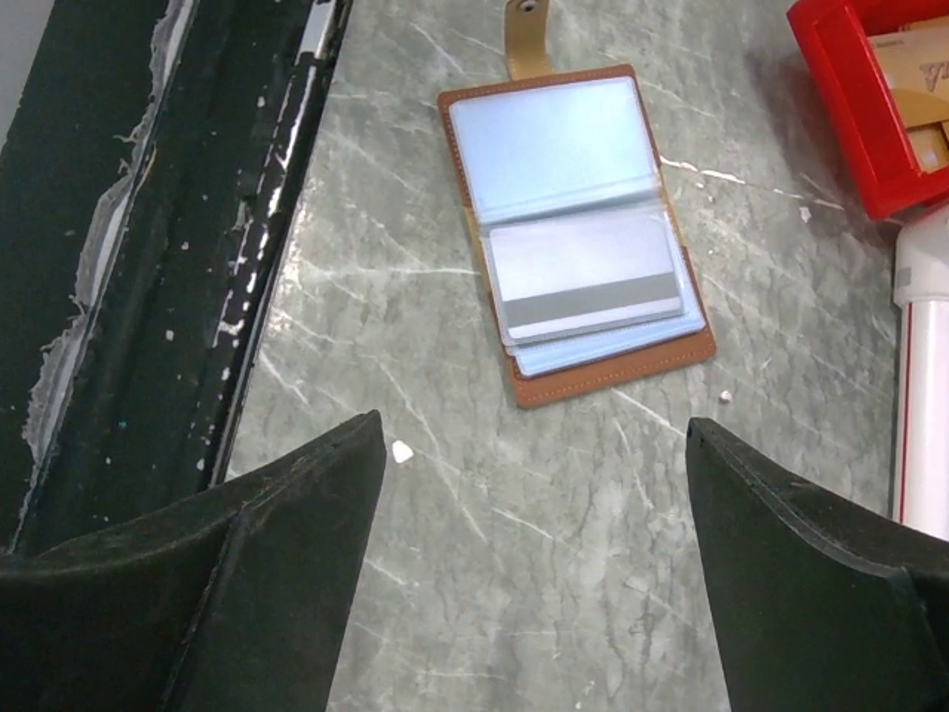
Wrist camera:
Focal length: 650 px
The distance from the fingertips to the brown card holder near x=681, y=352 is 18 centimetres.
